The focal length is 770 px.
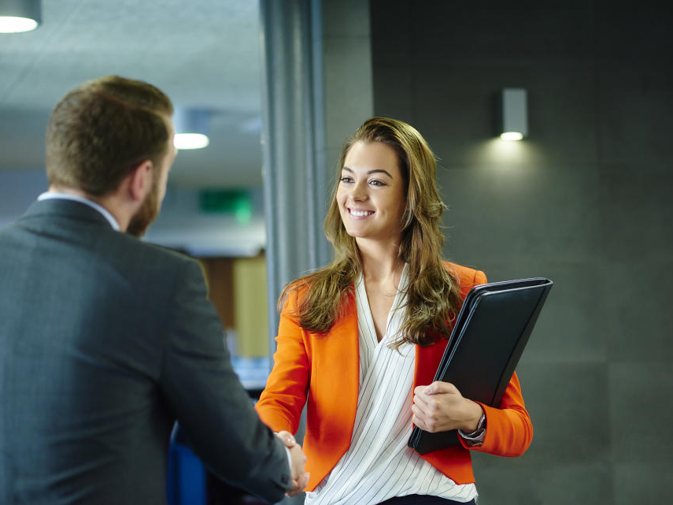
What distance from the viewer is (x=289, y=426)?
5.76 feet

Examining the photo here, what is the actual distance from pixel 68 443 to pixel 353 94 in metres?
2.48

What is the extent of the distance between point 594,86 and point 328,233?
2148mm

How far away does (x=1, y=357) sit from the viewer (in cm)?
108

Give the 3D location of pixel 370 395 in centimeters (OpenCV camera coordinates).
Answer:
(8, 32, 174)

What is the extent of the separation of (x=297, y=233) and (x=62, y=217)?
2.25 meters

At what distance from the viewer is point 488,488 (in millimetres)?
3475

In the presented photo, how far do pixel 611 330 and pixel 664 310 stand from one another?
29cm

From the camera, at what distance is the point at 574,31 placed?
362cm

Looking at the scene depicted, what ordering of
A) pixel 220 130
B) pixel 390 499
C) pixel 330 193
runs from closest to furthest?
pixel 390 499 → pixel 330 193 → pixel 220 130

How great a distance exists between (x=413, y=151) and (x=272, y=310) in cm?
170

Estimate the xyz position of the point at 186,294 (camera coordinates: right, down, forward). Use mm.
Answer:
(-224, 62, 1150)

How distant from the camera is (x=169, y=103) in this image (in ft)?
4.06

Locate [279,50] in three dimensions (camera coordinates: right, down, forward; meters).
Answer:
(-0.25, -0.89, 3.40)

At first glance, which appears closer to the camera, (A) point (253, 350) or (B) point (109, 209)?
(B) point (109, 209)

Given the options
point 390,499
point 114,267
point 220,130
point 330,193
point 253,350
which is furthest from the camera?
point 253,350

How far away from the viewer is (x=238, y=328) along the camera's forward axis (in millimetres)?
16218

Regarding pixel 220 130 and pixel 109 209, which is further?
pixel 220 130

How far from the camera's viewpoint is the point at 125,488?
1.11m

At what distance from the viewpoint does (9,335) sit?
1.08 m

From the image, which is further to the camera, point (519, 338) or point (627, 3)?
point (627, 3)

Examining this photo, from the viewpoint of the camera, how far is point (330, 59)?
3.32m

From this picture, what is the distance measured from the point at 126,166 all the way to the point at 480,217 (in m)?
2.58
